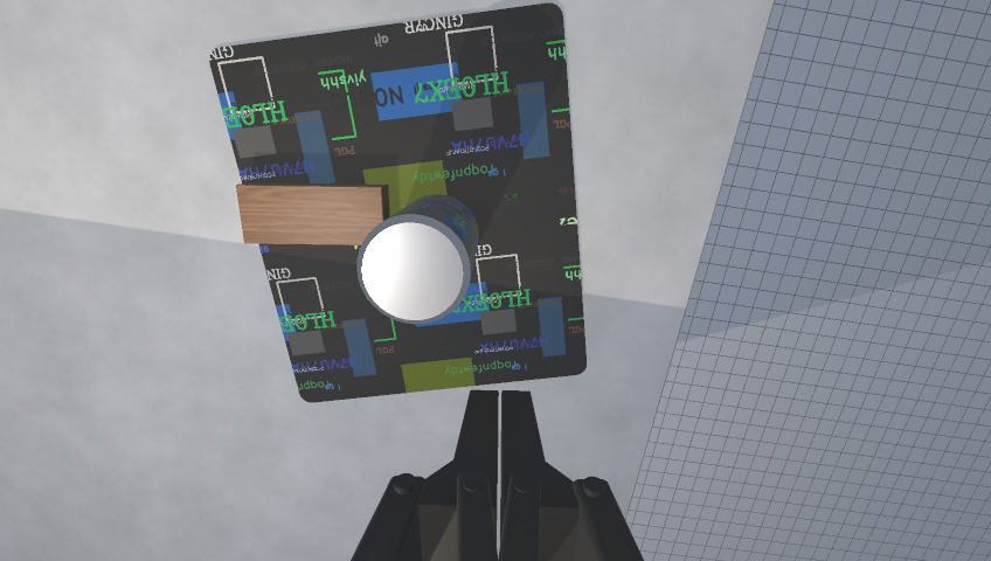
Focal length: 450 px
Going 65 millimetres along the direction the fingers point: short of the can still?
yes
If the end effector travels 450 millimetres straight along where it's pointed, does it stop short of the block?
no
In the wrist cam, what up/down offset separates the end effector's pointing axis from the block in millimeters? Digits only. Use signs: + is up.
20
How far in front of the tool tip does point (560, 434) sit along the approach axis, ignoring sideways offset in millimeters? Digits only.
241
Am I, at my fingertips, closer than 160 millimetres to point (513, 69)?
no
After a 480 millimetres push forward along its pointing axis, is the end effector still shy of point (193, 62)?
no
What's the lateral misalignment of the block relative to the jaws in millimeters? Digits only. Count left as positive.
147
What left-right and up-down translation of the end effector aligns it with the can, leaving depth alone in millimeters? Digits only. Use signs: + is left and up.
[46, 12]
